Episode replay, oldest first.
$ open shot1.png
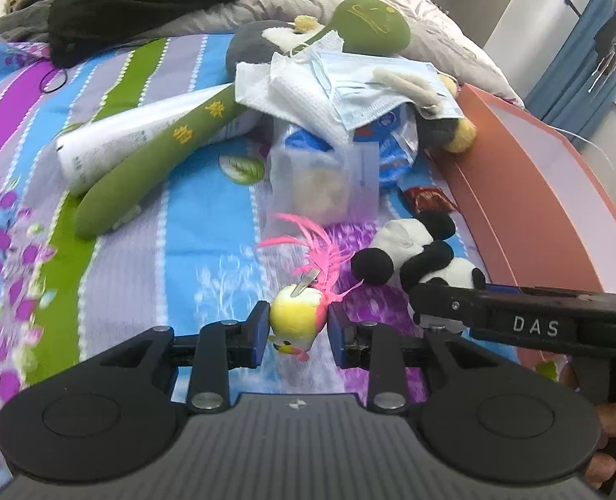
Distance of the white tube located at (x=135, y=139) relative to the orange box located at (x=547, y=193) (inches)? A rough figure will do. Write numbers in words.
fifteen inches
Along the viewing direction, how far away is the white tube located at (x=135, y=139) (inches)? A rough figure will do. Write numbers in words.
nine inches
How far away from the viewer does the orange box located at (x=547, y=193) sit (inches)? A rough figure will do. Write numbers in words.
nine inches
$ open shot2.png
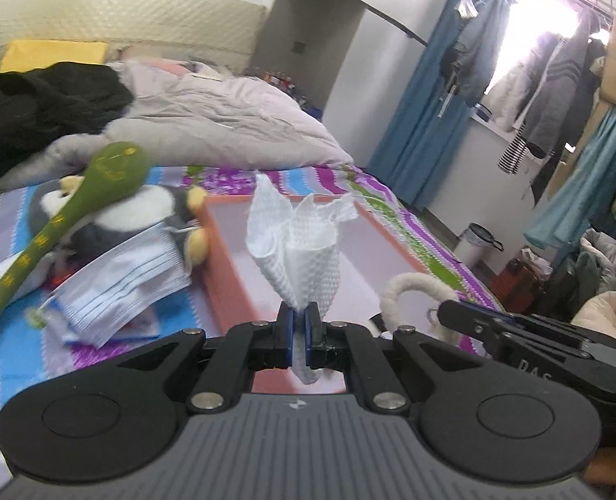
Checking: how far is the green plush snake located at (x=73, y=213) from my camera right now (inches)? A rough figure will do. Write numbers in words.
thirteen inches
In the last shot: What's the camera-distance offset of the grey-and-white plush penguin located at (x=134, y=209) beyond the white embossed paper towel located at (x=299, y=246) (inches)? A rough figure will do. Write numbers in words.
ten inches
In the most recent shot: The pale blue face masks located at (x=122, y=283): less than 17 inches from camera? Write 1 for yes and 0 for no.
1
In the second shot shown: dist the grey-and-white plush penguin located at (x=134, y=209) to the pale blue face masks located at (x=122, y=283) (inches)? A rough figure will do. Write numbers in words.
five inches
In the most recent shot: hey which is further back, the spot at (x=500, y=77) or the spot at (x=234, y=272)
the spot at (x=500, y=77)
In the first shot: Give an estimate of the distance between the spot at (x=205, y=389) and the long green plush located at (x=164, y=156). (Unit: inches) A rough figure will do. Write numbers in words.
eight inches
